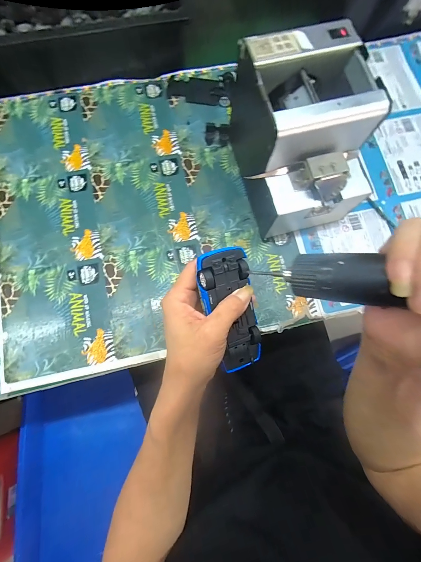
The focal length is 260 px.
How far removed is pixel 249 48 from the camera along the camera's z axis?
26.7 cm

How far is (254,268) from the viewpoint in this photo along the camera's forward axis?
1.214 feet

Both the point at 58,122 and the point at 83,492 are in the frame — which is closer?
the point at 58,122

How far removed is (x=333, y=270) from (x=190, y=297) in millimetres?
140

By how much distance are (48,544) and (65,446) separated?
238 mm

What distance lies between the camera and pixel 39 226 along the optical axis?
0.373m

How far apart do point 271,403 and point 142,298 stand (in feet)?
0.968

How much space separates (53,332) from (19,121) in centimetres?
34.3

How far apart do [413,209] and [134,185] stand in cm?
42.9

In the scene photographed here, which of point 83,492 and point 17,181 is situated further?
point 83,492

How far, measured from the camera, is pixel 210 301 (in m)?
0.254

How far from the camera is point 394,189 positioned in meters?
0.405

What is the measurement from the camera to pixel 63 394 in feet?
2.450

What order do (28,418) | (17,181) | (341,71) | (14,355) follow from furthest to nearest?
(28,418) > (17,181) > (14,355) > (341,71)

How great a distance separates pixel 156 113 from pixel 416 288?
1.455ft

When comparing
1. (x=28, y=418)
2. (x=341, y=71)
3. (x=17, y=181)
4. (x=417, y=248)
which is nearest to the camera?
(x=417, y=248)

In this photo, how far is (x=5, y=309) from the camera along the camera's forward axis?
349 millimetres

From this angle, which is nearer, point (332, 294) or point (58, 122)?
point (332, 294)

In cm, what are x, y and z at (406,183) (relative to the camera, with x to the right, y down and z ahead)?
(30.9, -15.4, 40.7)

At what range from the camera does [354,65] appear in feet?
0.935

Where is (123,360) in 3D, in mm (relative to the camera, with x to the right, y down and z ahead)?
(-115, 105, 340)

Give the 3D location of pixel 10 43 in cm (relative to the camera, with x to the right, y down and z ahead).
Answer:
(-27.5, -32.6, 35.4)

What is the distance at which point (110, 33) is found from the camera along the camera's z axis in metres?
0.399
